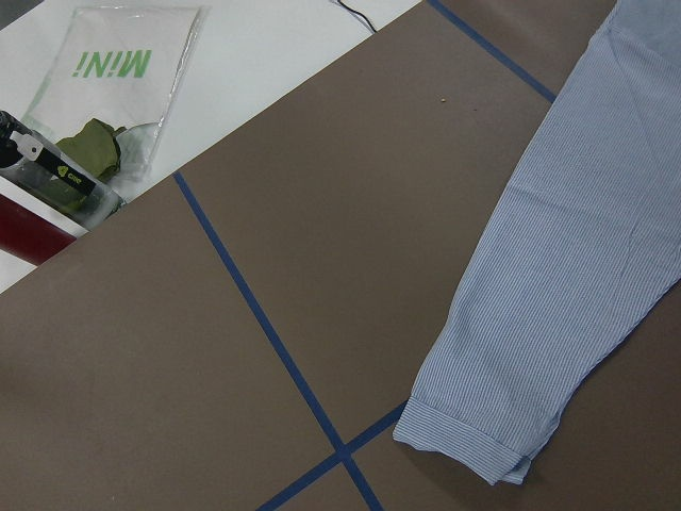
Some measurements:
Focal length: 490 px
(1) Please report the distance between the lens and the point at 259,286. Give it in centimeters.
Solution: 54.4
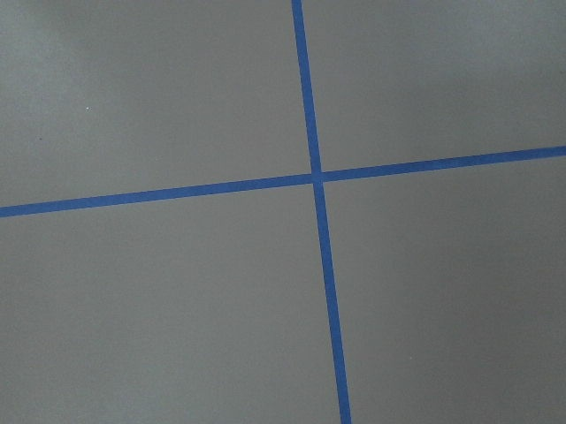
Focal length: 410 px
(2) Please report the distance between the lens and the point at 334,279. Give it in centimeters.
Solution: 39.6
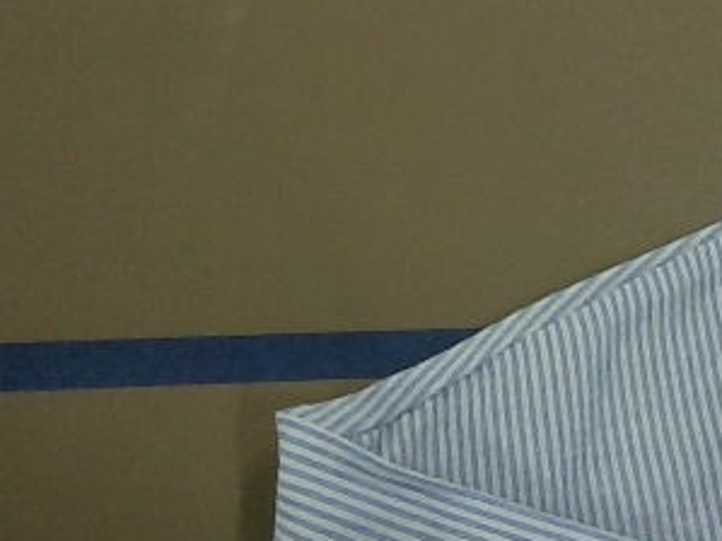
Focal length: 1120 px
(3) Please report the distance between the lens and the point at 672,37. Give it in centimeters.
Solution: 25.5
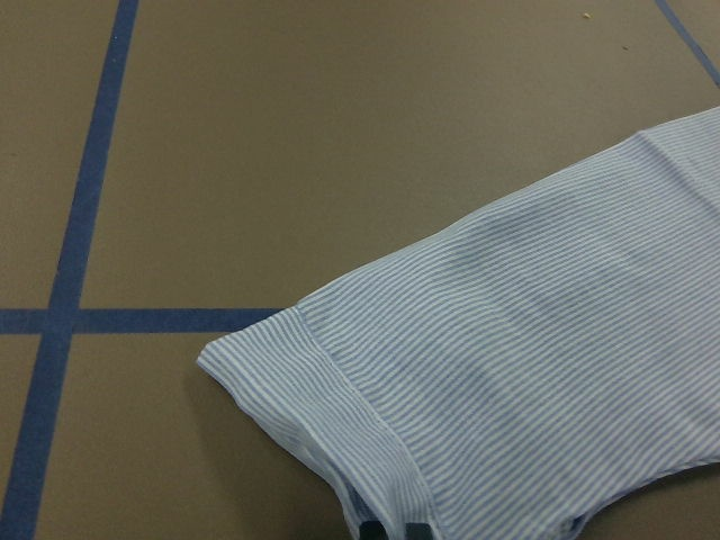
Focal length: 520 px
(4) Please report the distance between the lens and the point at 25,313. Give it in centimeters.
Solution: 18.3
